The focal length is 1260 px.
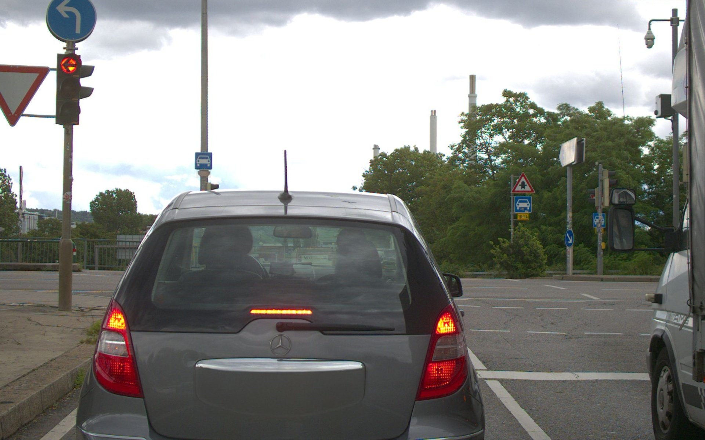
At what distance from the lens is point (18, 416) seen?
7.88 meters

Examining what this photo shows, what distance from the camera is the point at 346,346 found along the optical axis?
4.92 meters

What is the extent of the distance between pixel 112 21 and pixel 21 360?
19.8 ft

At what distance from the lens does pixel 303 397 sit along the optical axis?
5126 millimetres

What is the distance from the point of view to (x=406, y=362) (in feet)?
16.8

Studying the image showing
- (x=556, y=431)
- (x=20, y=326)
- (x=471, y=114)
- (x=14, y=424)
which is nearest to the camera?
(x=14, y=424)

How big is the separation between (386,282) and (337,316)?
43cm

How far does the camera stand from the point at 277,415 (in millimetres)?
5207

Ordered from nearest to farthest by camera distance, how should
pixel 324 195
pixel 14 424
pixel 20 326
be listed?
pixel 324 195
pixel 14 424
pixel 20 326

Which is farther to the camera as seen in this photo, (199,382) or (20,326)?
(20,326)

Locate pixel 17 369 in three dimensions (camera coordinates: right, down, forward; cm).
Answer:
(-265, 122, 1003)

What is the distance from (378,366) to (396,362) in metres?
0.08

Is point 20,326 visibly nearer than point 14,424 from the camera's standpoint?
No

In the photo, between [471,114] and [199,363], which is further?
[471,114]

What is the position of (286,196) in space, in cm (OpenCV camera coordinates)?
(-31, -9, 617)

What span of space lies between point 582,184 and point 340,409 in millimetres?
49813

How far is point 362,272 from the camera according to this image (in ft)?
17.0

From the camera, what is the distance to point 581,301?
2126 cm

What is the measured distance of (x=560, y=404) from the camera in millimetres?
9738

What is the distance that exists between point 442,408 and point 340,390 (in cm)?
42

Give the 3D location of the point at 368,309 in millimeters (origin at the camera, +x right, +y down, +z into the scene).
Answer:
(74, 376, 5050)

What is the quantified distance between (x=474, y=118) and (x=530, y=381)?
66.0m

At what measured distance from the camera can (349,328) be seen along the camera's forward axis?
506 cm
